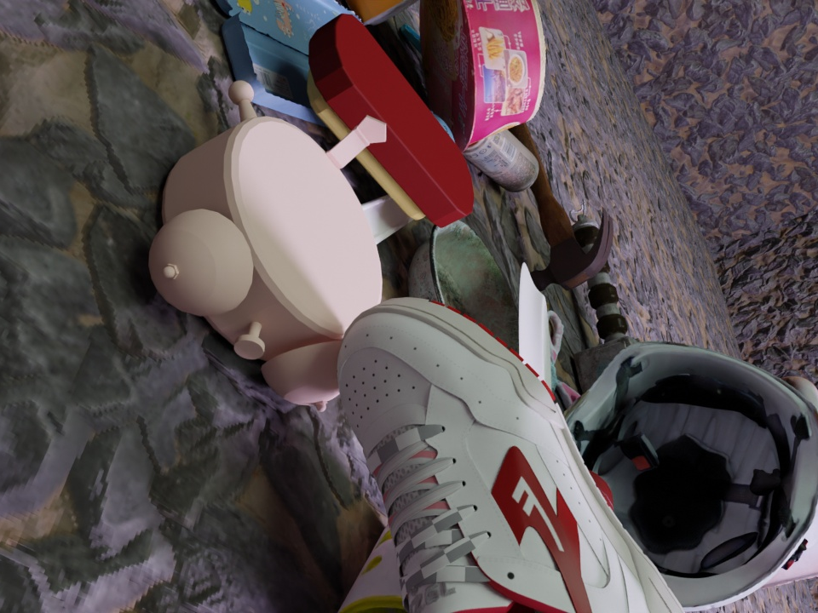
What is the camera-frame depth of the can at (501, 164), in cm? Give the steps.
Edge pixels: (480, 140), (531, 186)
True span across the line of sight ≈ 7.6 cm
Span in the image = √((531 - 480)² + (186 - 140)²) = 69 px
Focal length ≈ 780 px
Distance from the camera = focal length · true span / span in the image = 780 · 7.6 / 69 = 85.9 cm
